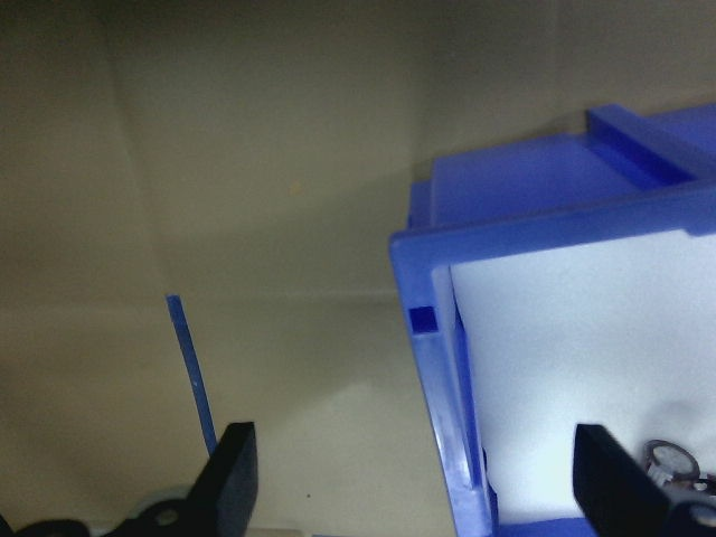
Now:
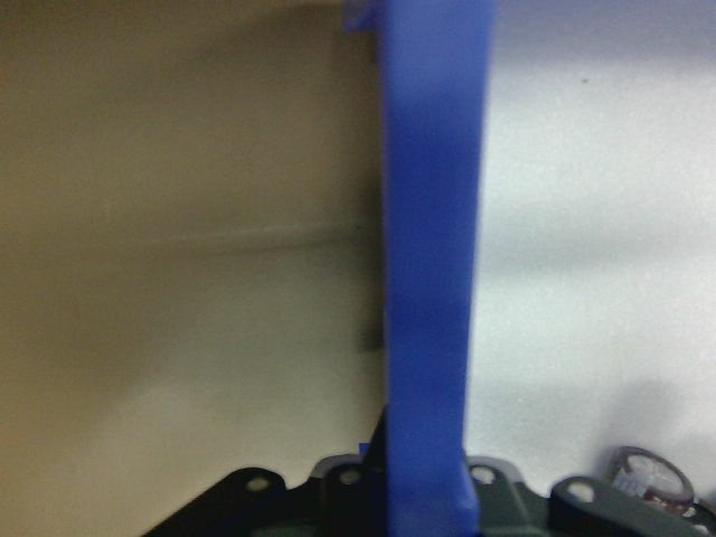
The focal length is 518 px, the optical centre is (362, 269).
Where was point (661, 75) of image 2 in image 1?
out of view
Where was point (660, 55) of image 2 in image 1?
out of view
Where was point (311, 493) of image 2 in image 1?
on the gripper
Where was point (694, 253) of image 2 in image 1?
out of view
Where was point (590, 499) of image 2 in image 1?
on the gripper
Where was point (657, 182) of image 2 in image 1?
out of view
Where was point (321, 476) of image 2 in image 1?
on the gripper
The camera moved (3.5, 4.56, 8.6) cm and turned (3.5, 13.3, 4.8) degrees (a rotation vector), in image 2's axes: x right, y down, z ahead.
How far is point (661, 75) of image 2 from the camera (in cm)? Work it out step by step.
In image 1: out of view, so can't triangulate
Depth ≈ 22.7 cm
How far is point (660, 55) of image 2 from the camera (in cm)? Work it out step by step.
In image 1: out of view, so can't triangulate
Depth ≈ 22.3 cm
